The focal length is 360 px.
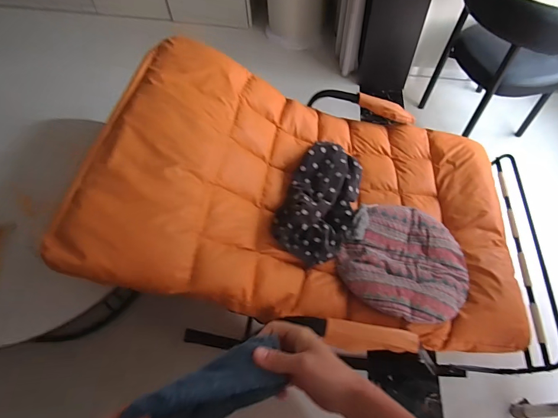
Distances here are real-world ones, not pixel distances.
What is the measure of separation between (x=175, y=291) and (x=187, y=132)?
1.459 ft

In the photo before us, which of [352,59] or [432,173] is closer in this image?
[432,173]

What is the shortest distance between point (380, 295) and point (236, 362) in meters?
0.708

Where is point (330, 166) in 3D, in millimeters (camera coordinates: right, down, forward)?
(181, -143, 1199)

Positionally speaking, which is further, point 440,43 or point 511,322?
point 440,43

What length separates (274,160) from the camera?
4.090 ft

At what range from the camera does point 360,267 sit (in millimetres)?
1070

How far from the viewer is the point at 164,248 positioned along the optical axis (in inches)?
35.75

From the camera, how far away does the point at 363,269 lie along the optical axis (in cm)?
106.3

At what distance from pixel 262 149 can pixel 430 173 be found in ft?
2.126

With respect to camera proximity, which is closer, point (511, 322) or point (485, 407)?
point (511, 322)

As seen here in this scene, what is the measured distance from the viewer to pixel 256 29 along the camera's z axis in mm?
2446

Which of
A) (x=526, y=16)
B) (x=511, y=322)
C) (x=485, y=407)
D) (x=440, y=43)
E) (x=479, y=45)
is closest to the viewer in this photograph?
(x=511, y=322)

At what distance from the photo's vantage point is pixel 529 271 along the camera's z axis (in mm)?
1190

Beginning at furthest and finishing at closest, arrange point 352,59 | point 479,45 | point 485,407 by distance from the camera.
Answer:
point 352,59, point 479,45, point 485,407

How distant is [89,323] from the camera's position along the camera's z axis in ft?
4.754

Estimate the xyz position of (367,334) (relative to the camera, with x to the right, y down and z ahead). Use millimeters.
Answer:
(253, 350, 984)

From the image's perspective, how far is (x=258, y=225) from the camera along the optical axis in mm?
1095

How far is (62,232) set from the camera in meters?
0.871

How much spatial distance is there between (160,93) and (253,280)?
0.613 meters

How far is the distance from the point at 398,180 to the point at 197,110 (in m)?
0.748

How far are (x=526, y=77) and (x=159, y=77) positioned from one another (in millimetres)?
1515

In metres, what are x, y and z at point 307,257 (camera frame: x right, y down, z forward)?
(0.092, 0.146, 1.077)
